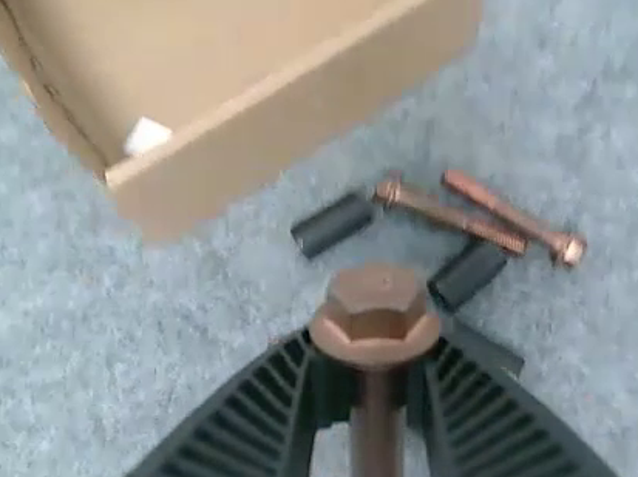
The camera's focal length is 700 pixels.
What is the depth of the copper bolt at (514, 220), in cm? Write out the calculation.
Real size ≈ 7.5 cm
Endpoints: (441, 181), (581, 256)
Apparent size = sqrt((581 - 441)^2 + (256 - 181)^2) = 159 px
Distance = focal length * real size / apparent size = 700 * 7.5 / 159 = 33.0 cm
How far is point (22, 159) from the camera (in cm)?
33.4
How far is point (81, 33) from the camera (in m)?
0.36
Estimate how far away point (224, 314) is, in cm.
31.0
